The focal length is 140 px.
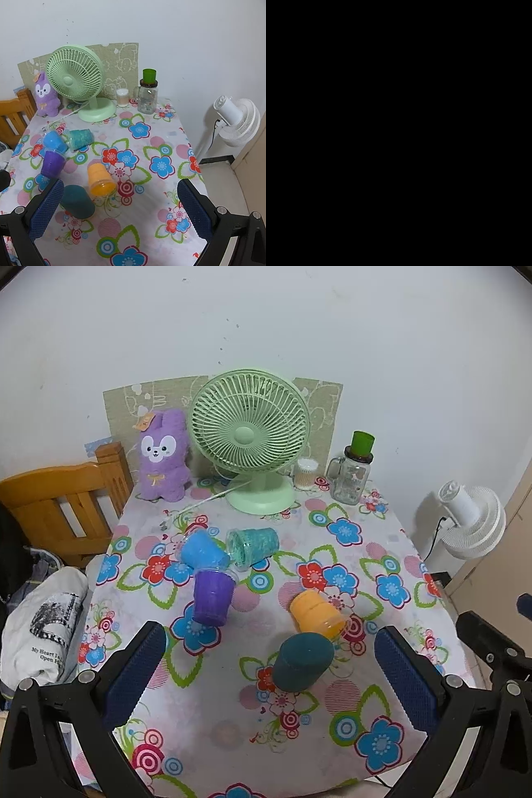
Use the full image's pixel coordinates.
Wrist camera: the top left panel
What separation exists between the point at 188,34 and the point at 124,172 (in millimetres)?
634

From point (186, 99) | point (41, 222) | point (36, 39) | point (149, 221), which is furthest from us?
point (186, 99)

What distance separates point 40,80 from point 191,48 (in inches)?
28.58

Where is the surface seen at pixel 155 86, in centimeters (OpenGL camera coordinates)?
(8.8, 18.3, -53.2)

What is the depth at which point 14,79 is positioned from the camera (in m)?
0.53

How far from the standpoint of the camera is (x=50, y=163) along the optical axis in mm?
359

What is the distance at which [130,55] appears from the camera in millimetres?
566

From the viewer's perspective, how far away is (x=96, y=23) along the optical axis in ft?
1.46

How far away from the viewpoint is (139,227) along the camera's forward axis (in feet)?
0.97

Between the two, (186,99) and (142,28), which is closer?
(142,28)

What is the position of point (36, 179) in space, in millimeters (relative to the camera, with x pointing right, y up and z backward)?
(-316, -153, -373)

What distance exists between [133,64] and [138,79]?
3.14 inches

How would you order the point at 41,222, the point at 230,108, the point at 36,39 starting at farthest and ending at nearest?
the point at 230,108
the point at 36,39
the point at 41,222

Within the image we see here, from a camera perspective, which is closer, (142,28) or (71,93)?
(71,93)

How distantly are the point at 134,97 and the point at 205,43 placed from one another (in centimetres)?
47.5

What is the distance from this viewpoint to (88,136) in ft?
1.50

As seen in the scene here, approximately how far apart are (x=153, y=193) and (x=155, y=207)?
0.04 m

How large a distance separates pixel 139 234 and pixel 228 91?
0.89m

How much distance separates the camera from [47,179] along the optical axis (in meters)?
0.38

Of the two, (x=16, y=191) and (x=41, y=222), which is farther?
(x=16, y=191)

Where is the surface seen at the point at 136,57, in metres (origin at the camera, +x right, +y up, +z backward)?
(0.022, 0.337, -0.576)

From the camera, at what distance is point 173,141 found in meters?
0.51

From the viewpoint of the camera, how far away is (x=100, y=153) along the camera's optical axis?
0.46m
